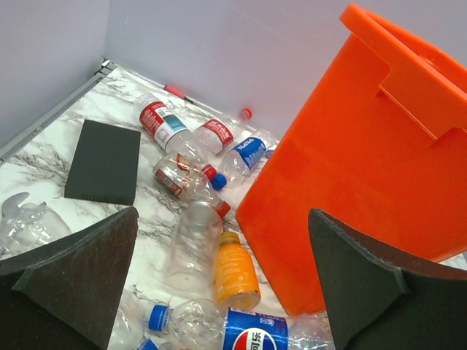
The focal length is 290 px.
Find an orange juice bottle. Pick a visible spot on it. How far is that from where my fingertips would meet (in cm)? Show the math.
Where the fingertips would meet: at (222, 214), depth ~ 14.9 cm
Orange juice bottle: at (237, 287), depth ~ 38.7 cm
Forward = object depth - fingertip depth = 38.7 - 14.9 = 23.8 cm
Right of the fingertips ~ 0.9 cm
Down from the fingertips ~ 12.9 cm
Distance = sqrt(forward**2 + right**2 + down**2) = sqrt(23.8**2 + 0.9**2 + 12.9**2) = 27.1 cm
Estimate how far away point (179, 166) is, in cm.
49.6
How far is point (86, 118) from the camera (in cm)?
54.7
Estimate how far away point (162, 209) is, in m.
0.490
